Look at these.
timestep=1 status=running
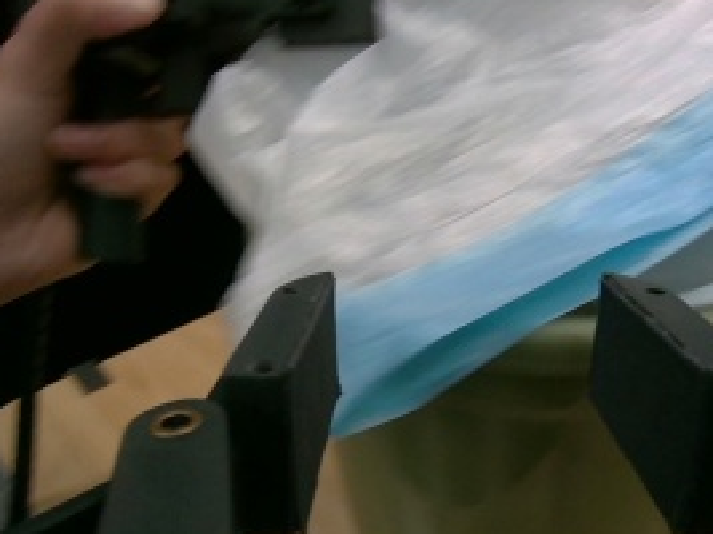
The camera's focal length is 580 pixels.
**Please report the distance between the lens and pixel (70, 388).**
47.9 centimetres

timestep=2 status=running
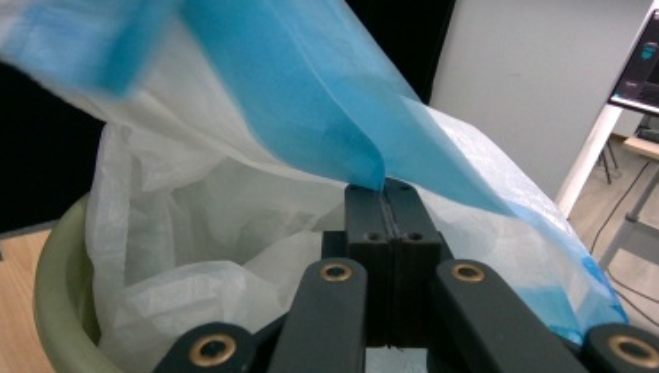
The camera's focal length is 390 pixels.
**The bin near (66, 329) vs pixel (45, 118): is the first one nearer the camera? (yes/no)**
Yes

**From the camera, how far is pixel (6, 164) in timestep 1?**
22.2 centimetres

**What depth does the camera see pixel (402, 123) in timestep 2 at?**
13.9 centimetres

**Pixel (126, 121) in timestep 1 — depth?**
23.4 centimetres

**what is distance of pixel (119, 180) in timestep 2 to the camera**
16.1 centimetres

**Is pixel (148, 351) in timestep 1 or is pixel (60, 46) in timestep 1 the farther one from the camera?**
Pixel (148, 351) in timestep 1

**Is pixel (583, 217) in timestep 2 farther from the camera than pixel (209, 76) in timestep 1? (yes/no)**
Yes

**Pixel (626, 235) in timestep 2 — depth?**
156.8 centimetres

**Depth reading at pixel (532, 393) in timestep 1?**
15.3 centimetres

